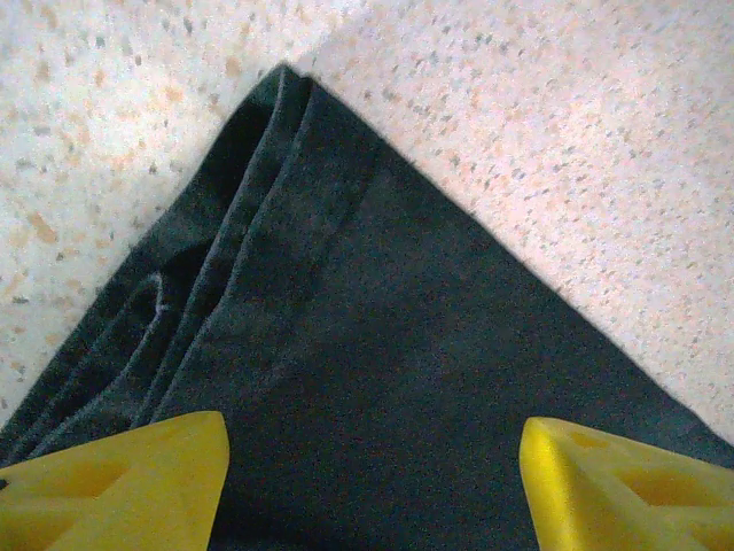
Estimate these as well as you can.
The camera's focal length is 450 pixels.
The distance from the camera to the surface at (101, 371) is 11 centimeters.
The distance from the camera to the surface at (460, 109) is 16 centimeters.
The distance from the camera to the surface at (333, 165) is 13 centimeters.
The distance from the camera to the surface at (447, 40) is 15 centimeters.
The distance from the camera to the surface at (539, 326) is 19 centimeters.
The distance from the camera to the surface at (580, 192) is 19 centimeters.
